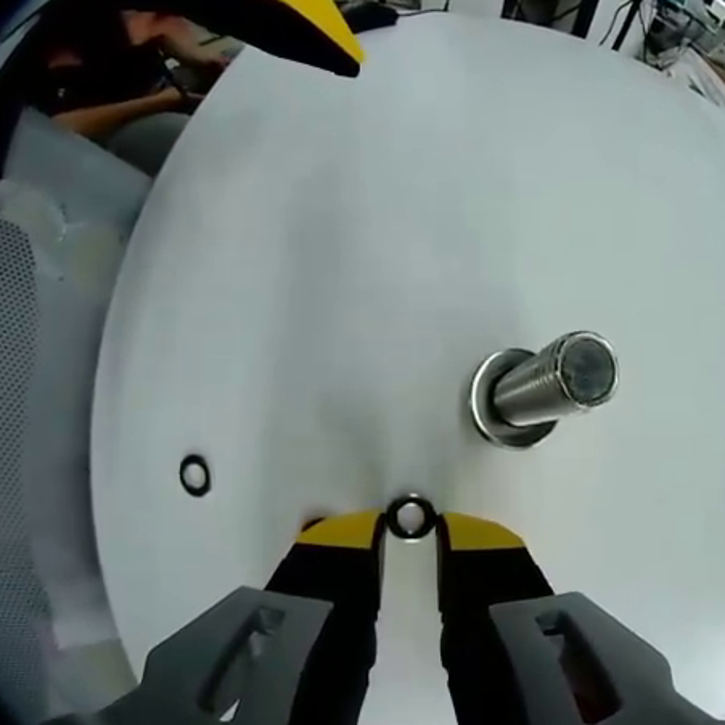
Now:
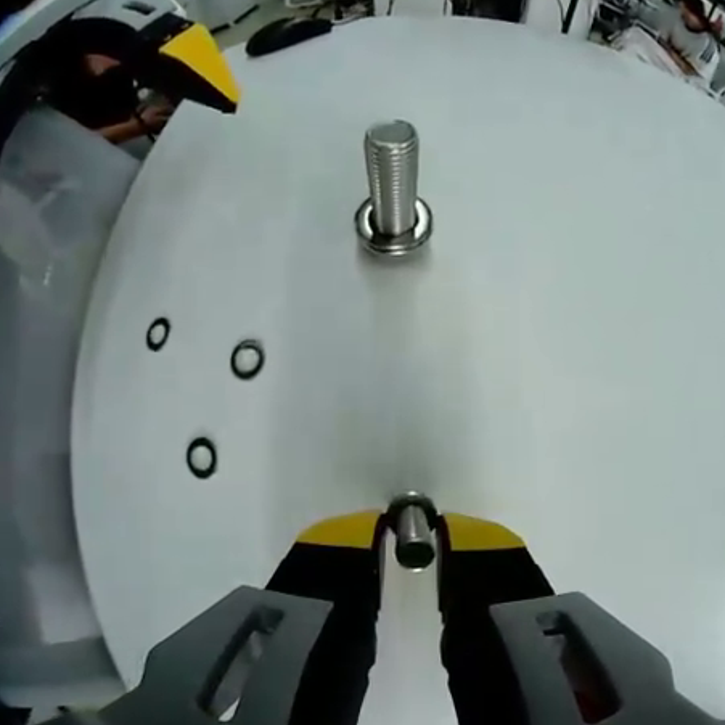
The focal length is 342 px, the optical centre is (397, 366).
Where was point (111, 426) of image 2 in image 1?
[150, 560]
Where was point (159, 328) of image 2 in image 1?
[196, 469]
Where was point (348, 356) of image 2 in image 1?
hidden
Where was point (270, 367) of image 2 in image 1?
hidden
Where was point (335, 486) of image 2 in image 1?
[416, 658]
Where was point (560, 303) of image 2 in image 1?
[652, 486]
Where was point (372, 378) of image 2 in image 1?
hidden
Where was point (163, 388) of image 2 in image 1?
[212, 544]
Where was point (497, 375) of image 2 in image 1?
[581, 567]
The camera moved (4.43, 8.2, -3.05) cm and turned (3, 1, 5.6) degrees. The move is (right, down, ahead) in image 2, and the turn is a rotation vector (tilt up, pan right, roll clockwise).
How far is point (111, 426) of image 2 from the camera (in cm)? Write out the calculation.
Match in image 1: (150, 560)
Lens distortion: too large to triangulate
Depth ≈ 14.0 cm
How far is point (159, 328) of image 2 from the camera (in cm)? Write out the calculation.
Match in image 1: (196, 469)
Lens distortion: too large to triangulate
Depth ≈ 15.4 cm
